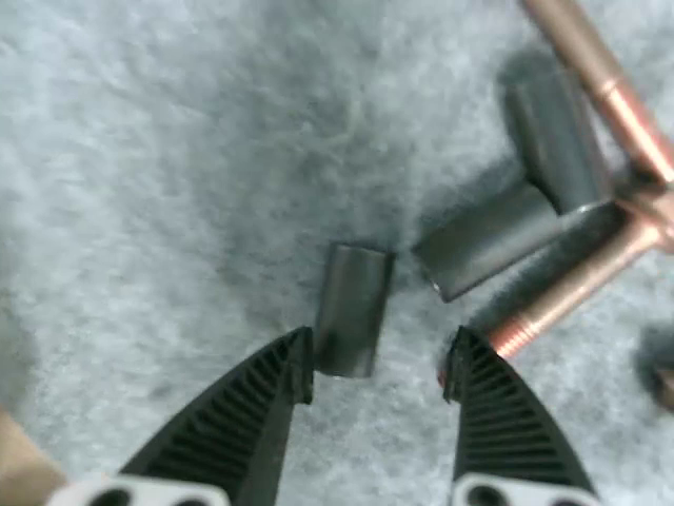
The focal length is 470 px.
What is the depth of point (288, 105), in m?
0.134
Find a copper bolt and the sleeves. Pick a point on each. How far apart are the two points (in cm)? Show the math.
Copper bolt: pixel (600, 65), depth ≈ 11.6 cm
Sleeves: pixel (353, 310), depth ≈ 12.3 cm
Difference in the image plane ≈ 8.5 cm
Depth difference = 12.3 - 11.6 = 0.7 cm
Distance = sqrt(difference in the image plane^2 + depth difference^2) = sqrt(8.5^2 + 0.7^2) = 8.5 cm
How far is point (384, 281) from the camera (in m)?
0.126
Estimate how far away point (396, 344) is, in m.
0.134
